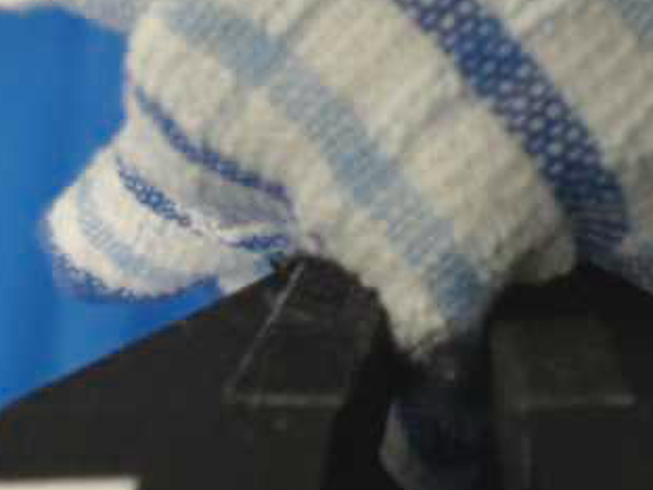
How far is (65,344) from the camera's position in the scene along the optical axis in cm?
37.8

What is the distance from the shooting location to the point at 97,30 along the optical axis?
17.42 inches

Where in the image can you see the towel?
[476, 122]

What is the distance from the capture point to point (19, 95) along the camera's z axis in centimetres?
42.9

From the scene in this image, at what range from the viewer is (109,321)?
1.246 ft
